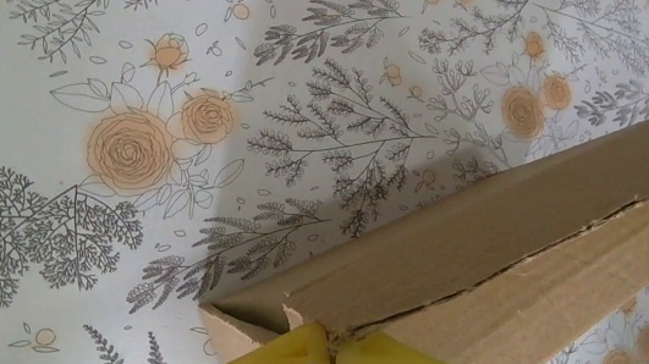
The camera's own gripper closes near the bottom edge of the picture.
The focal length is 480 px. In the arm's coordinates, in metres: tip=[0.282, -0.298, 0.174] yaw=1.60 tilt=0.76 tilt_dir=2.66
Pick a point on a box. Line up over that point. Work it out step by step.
Box: pixel (517, 236)
Spot straight below the gripper: (203, 304)
Error right in the image ≈ 0.060 m
Error up in the image ≈ 0.023 m
Image right, in the arm's axes = (cos(yaw), sin(yaw)) = (cos(1.60), sin(1.60)) = (-0.029, 1.000)
Image up, in the arm's axes = (-sin(yaw), cos(yaw)) = (-1.000, -0.029)
Move = error right × image right + error up × image up = 0.060 × (-0.029, 1.000) + 0.023 × (-1.000, -0.029) = (-0.025, 0.059) m
New position = tip + move = (0.282, -0.298) + (-0.025, 0.059) = (0.257, -0.239) m
Length of the move = √((-0.025)² + 0.059²) = 0.064 m
Already lined up (within 0.02 m)? 0.064 ≥ 0.02, so no
